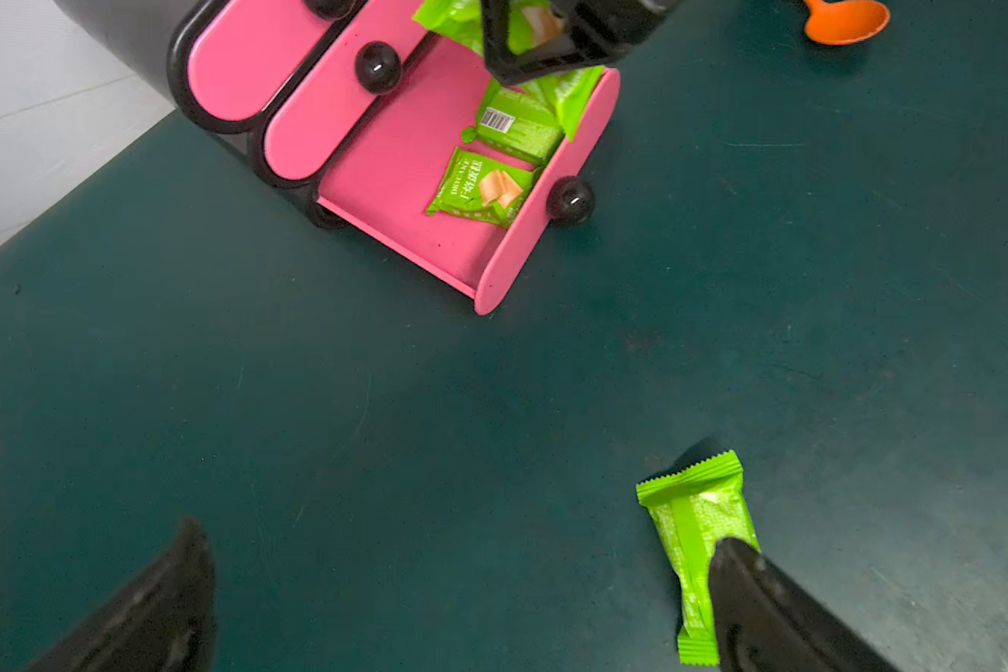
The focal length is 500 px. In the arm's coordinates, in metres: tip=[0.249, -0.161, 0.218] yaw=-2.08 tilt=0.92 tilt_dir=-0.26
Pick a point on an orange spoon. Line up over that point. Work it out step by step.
Orange spoon: at (840, 21)
Spot straight below the gripper: (580, 533)
Offset right in the picture ≈ 0.192 m
Offset up in the picture ≈ 0.280 m
Picture right, in the arm's axes = (cos(yaw), sin(yaw)) = (cos(-2.08), sin(-2.08)) = (-0.487, -0.873)
Picture up, in the arm's axes = (-sin(yaw), cos(yaw)) = (0.873, -0.487)
Move = offset right · picture right + offset up · picture up = 0.192 · (-0.487, -0.873) + 0.280 · (0.873, -0.487) = (0.151, -0.304) m
Target = tip + move = (0.249, -0.161) + (0.151, -0.304) = (0.400, -0.465) m
Distance to move = √(0.151² + (-0.304)²) = 0.339 m
Lined up already (within 0.02 m)? 0.339 ≥ 0.02, so no
